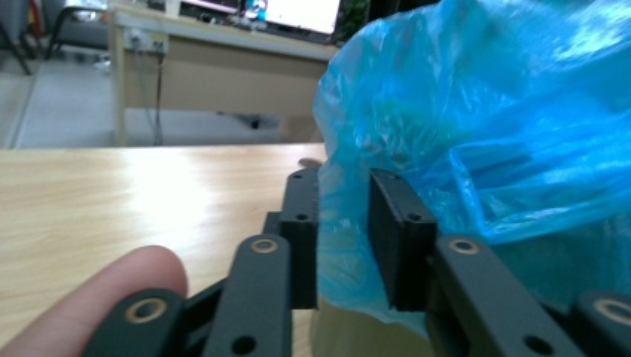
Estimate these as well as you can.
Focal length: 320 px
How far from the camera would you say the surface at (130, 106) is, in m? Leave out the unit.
1.463
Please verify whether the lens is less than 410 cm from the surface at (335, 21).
Yes
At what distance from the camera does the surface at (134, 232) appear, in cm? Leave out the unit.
31.2
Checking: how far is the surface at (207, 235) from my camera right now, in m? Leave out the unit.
0.334
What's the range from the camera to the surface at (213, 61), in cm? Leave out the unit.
154.4
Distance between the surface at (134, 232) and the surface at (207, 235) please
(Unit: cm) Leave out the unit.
6.8
